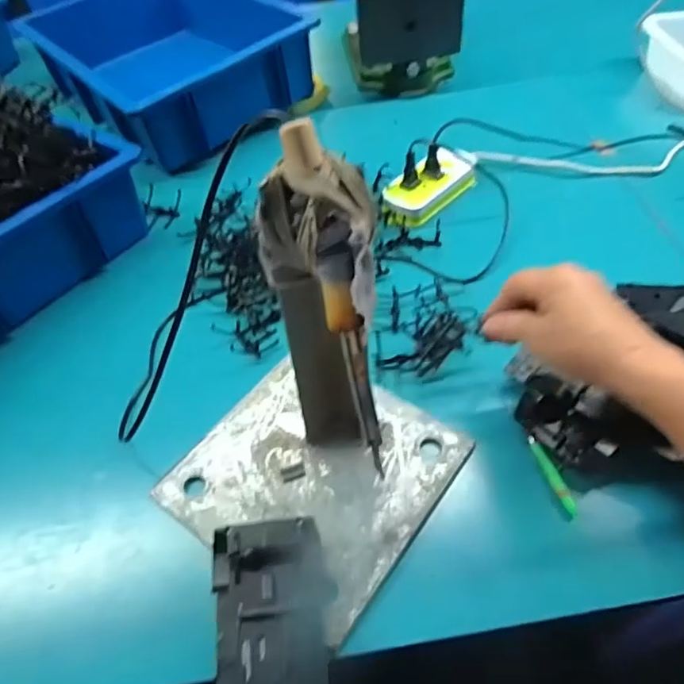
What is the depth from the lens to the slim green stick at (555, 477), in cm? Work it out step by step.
Opposite edges: (528, 436), (575, 514)
Physical size across the view ≈ 7.4 cm
Size in pixels = sqrt((575 - 528)^2 + (514 - 436)^2) = 91 px
Focal length ≈ 540 px
Distance = focal length * physical size / size in pixels = 540 * 7.4 / 91 = 43.9 cm
